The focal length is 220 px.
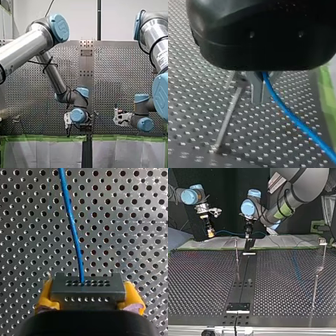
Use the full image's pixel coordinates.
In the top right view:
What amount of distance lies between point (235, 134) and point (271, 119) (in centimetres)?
8.2

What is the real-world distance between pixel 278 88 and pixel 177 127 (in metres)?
0.242

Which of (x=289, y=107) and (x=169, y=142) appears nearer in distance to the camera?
(x=169, y=142)

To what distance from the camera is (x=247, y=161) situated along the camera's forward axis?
310 mm

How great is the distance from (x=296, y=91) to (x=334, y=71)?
0.715 ft

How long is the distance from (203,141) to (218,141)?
1.06 inches

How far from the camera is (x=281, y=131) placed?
1.245 ft

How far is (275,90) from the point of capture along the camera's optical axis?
47.4 centimetres

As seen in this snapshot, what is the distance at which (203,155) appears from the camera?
0.295 metres

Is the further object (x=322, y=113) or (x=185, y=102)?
(x=322, y=113)

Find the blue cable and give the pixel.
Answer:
[295,118]

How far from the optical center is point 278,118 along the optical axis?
0.405 m

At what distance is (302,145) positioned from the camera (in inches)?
14.57

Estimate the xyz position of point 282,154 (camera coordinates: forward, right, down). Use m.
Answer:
(0.343, 0.047, 0.108)

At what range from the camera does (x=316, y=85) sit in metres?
0.548

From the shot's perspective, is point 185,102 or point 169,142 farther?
point 185,102

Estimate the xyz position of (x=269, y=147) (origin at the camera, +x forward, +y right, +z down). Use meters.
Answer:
(0.343, 0.027, 0.098)

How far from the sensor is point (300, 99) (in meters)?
0.474
